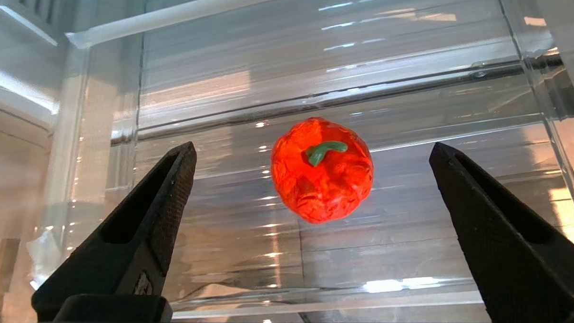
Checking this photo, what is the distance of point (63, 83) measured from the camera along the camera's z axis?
0.29 m

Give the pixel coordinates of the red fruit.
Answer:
[322, 169]

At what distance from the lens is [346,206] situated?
0.674 feet

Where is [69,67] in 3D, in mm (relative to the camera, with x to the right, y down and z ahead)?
(-204, -88, 287)

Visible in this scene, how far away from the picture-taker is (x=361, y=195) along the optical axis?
206 mm

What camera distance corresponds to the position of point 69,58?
0.29 meters

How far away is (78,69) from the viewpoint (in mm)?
288

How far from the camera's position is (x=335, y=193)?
20.1cm

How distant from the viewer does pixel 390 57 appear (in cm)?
29.1

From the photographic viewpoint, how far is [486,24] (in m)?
0.28
